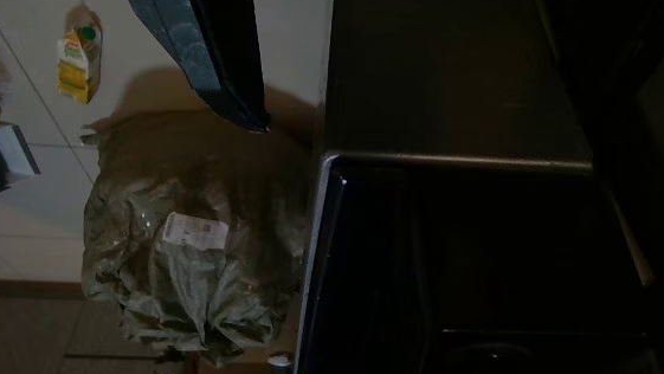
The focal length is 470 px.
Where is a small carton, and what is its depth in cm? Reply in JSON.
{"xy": [76, 65], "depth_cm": 96.5}
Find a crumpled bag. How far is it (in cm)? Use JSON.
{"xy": [189, 243], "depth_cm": 95.1}
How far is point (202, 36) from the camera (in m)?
0.078
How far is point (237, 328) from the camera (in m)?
1.057
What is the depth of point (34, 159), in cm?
129.7
